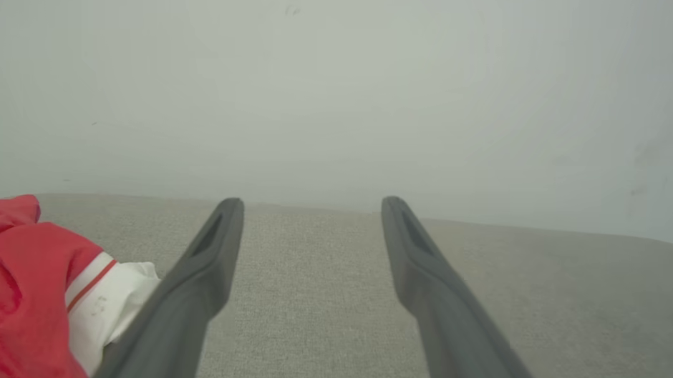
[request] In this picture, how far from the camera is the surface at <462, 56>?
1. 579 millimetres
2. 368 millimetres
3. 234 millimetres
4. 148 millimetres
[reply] 1.
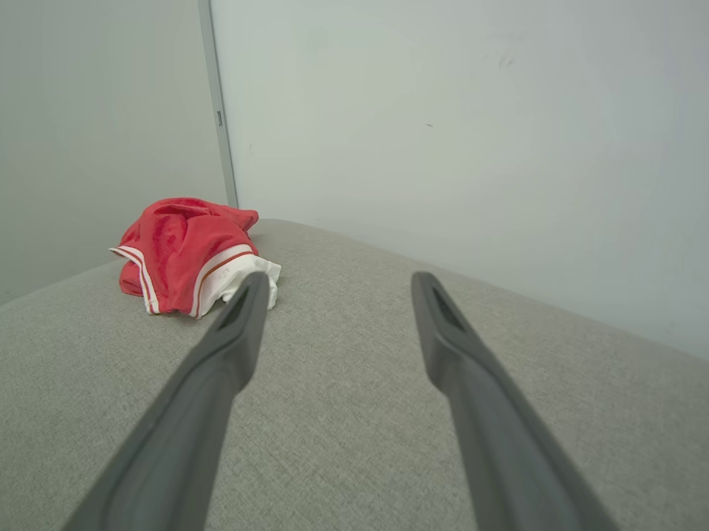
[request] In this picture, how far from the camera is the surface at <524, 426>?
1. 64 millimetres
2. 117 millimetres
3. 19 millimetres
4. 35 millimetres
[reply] 1.
